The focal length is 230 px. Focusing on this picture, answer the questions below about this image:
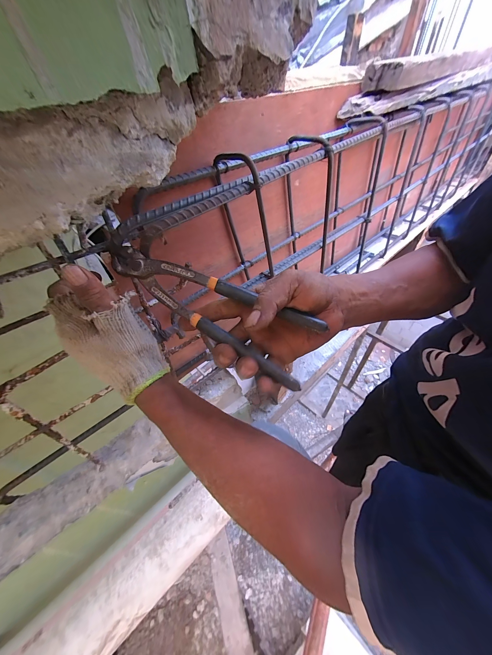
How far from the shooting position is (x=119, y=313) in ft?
0.683

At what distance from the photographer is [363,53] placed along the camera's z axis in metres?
1.442

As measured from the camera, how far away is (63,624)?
0.313 metres

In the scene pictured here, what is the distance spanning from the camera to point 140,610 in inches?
13.30

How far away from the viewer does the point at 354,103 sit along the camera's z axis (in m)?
0.424

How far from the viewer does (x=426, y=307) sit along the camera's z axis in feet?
0.946

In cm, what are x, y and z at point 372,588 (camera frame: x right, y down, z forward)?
(7.9, 16.3, 14.3)

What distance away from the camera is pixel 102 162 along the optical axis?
166 mm

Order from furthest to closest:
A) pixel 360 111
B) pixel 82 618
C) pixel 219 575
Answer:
pixel 219 575 > pixel 360 111 > pixel 82 618

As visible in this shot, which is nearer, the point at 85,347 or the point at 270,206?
the point at 85,347

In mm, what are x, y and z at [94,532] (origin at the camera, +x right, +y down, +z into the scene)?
(-248, 338, 375)

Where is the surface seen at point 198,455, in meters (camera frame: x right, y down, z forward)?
(-0.043, 0.115, 0.206)

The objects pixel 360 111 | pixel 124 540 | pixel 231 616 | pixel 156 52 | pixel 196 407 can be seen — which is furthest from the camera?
pixel 231 616

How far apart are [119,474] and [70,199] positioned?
0.394 m

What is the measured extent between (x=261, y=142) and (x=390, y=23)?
6.764 ft

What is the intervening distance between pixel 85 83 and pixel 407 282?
327 mm

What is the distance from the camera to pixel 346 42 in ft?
3.280

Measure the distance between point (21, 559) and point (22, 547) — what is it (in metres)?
0.013

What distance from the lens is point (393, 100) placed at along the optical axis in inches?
17.51

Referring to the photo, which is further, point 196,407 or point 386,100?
point 386,100

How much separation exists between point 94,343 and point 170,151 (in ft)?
0.596

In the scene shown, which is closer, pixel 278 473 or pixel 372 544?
pixel 372 544

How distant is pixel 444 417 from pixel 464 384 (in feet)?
0.132
